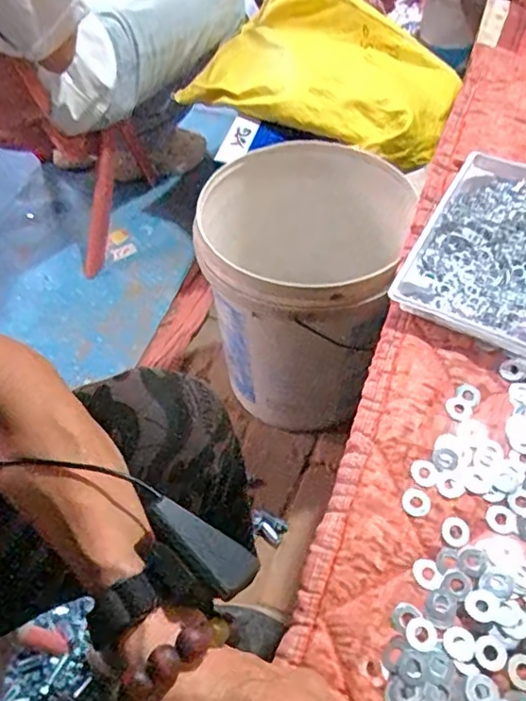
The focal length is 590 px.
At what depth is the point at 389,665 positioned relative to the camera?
1.246ft

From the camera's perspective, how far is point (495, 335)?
1.689 ft

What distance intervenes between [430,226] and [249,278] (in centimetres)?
22.3

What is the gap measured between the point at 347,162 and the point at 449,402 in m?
0.471

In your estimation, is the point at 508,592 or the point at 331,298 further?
the point at 331,298

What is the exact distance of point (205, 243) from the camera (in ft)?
2.448

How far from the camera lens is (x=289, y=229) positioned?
3.144ft

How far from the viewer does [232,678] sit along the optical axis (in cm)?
29.6

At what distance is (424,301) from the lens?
1.769ft

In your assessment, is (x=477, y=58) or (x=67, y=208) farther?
(x=67, y=208)

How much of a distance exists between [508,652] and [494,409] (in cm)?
19.5

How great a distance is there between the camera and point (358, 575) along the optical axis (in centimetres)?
41.4

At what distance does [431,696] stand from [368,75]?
0.865m

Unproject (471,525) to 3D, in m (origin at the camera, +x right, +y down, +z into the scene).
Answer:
(0.159, 0.134, 0.436)

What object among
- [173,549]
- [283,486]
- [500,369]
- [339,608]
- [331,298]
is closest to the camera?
[173,549]

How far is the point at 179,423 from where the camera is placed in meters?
0.424

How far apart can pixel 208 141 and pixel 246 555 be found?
1.127 metres

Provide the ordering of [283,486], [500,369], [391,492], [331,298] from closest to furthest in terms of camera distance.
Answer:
[391,492] → [500,369] → [331,298] → [283,486]

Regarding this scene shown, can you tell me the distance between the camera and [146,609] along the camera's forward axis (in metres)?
0.315

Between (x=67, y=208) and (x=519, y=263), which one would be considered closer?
(x=519, y=263)

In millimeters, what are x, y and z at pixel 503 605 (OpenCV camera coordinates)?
(169, 179, 398)

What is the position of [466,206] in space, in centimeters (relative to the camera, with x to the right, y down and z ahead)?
(20.9, -14.8, 60.9)
